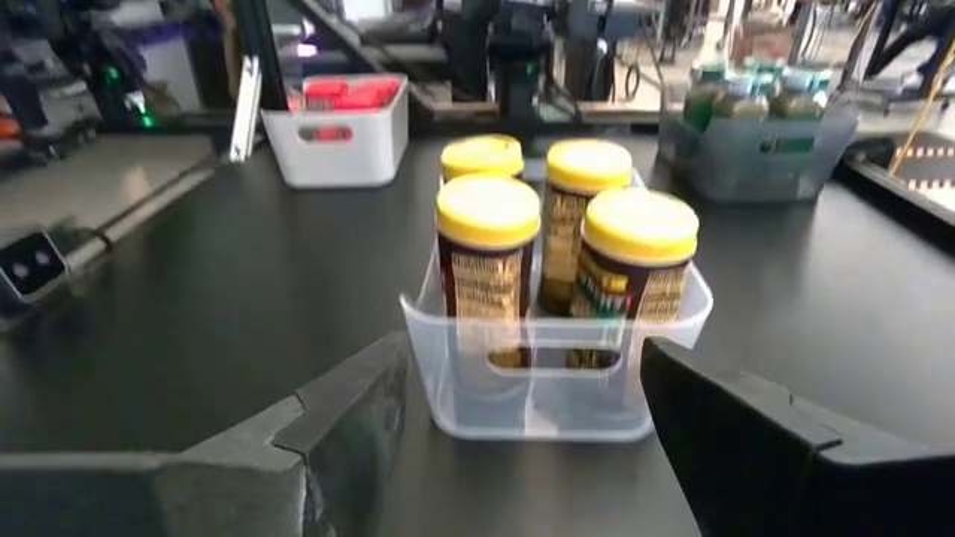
<question>Which direction, left or right, must x grow across the image so that the lid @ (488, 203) gets a larger x than the round yellow-lidded spice jar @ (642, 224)?</question>
<answer>left</answer>
<question>Hit the round yellow-lidded spice jar sideways toward the nearest side edge of the frame. Which way is that, right or left?</question>
<answer>right</answer>
